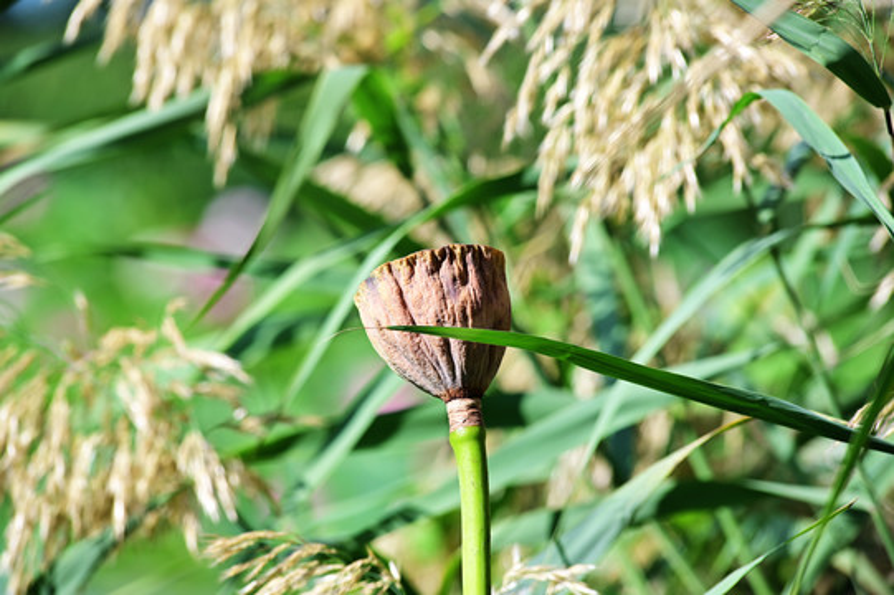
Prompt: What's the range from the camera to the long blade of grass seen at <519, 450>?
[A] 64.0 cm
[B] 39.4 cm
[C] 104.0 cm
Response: C

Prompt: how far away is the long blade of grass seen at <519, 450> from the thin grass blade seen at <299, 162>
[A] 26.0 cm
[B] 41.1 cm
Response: A

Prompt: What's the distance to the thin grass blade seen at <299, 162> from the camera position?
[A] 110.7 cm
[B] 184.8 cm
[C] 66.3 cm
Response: A

